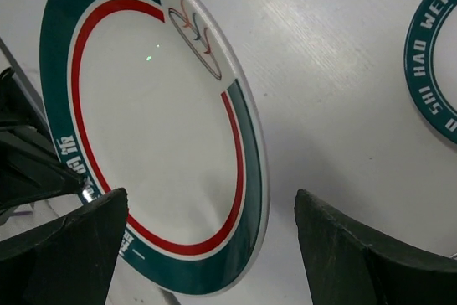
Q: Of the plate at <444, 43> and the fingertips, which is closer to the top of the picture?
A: The plate at <444, 43>.
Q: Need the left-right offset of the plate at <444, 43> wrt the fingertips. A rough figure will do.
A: Right: 22 centimeters.
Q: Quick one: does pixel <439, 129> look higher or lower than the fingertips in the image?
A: Higher.
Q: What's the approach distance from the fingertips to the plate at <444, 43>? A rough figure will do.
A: About 21 centimeters.
